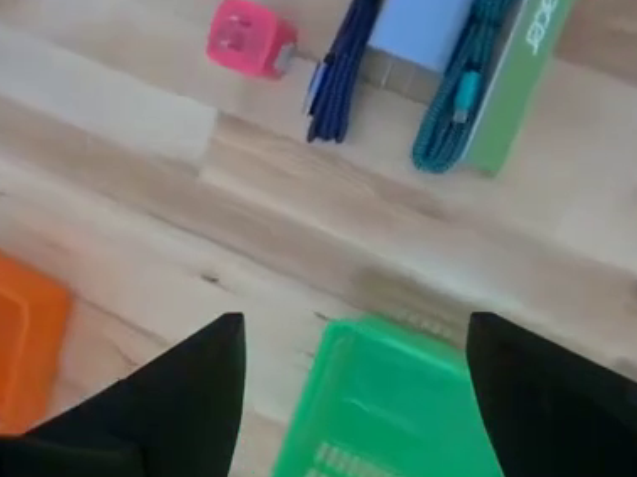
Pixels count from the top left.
If the pink-red block at (246, 37) slides left in the image, does the sideways gap between it and the pale blue-grey block at (418, 19) get smaller?
(a) yes (b) no
-> b
If the gripper moved left, as seen from its wrist camera, would that carry it toward the pink-red block at (246, 37)?
(a) no (b) yes
-> b
To drag the green bin at (418, 430) away from the centre of the photo, which way should it be pulled, right or left?
(a) right (b) left
-> a
